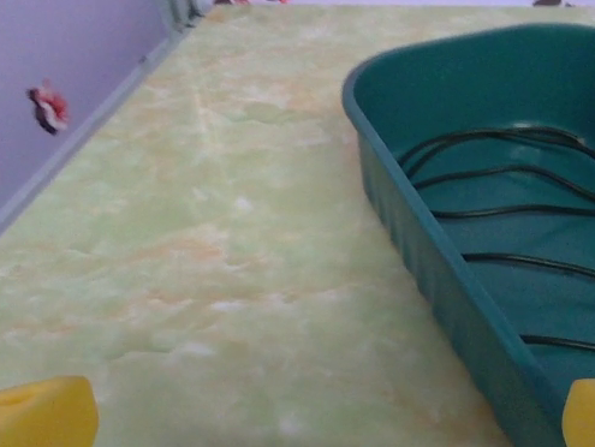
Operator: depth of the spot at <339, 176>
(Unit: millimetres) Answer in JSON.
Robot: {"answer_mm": 282}
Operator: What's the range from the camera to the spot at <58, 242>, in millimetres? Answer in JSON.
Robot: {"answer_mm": 265}
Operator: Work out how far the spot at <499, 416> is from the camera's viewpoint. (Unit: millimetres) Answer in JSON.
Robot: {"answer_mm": 158}
